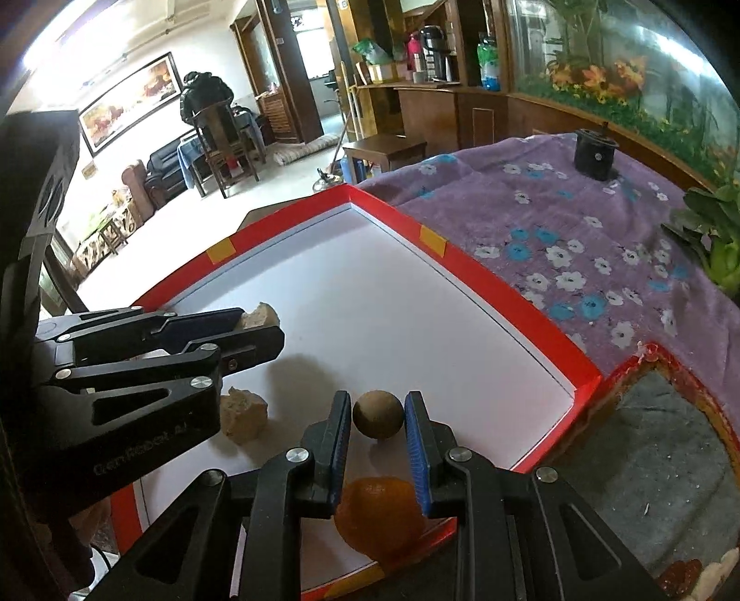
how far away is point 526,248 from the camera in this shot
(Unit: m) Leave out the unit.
0.197
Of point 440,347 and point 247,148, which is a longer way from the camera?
point 247,148
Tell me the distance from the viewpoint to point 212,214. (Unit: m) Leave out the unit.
2.183
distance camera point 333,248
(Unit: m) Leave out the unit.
0.223
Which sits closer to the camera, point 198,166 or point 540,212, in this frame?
point 540,212
